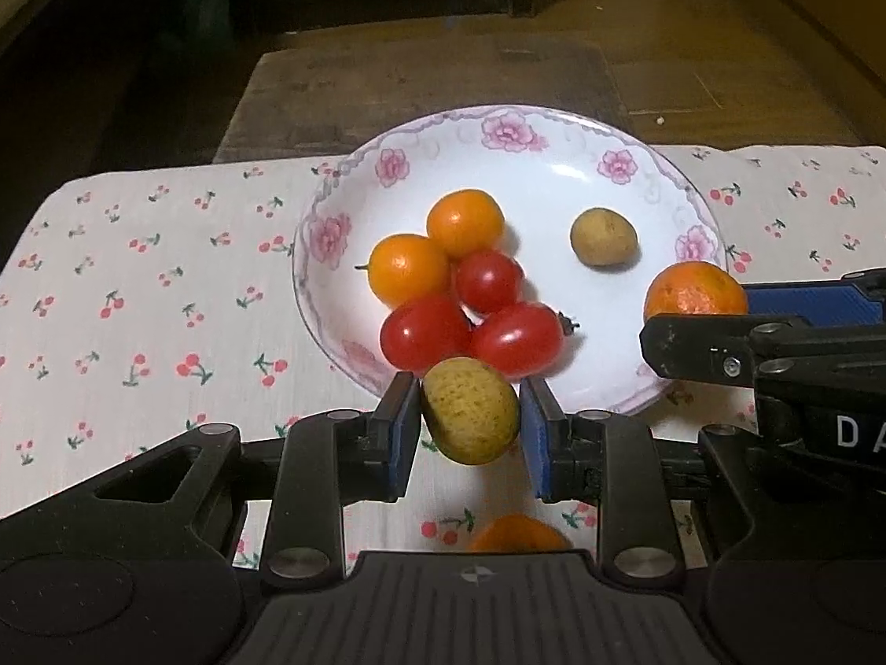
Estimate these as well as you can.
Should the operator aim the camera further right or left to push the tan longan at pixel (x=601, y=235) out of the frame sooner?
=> left
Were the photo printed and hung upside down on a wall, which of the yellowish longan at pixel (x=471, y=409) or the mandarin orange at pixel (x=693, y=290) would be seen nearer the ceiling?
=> the yellowish longan
